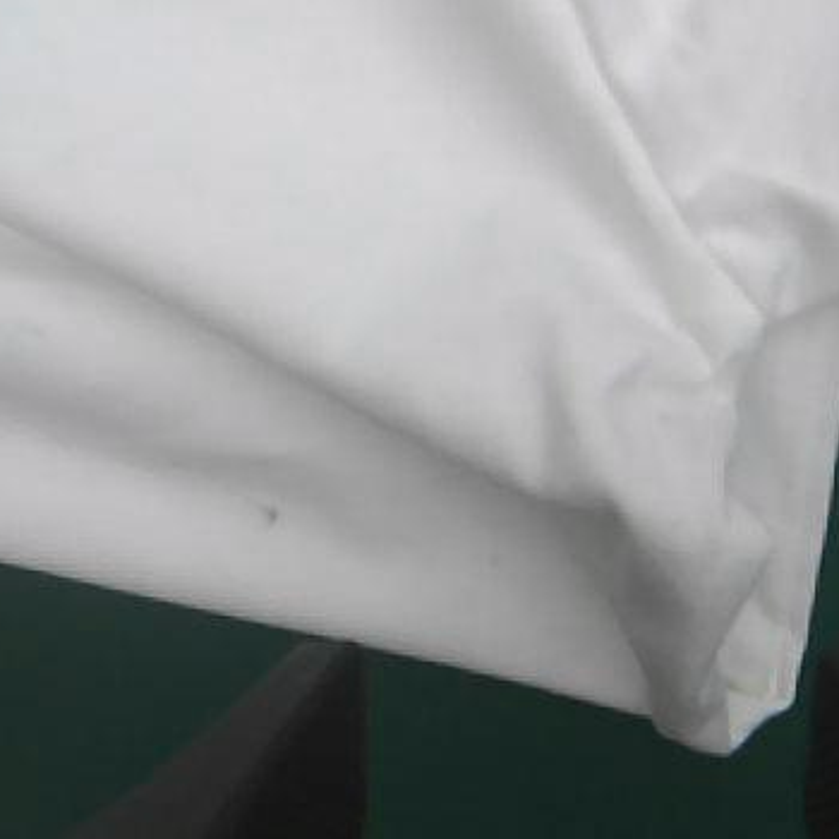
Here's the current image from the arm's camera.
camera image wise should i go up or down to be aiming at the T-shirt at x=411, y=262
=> Up.
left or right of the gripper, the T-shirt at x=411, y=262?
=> Left.
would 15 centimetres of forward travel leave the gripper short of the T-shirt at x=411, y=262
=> Nope.
